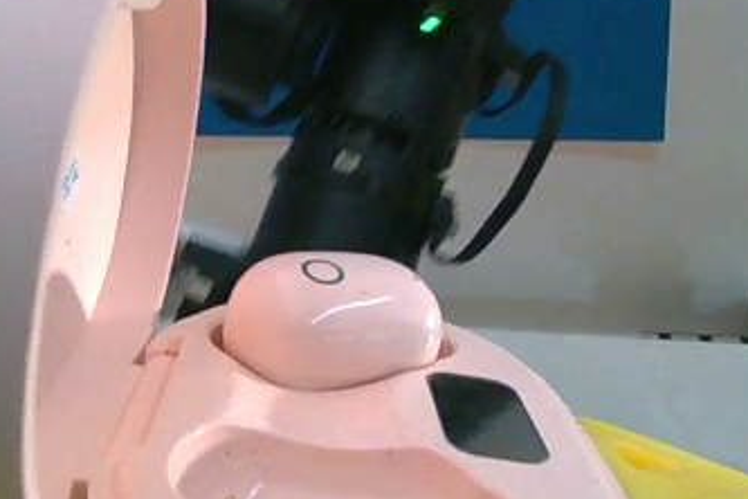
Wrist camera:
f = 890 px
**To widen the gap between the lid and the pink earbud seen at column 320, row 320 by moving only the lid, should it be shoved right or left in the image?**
Left.

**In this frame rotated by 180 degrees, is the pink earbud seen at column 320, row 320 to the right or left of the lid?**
Left.

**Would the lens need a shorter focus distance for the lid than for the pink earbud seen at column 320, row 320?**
Yes.

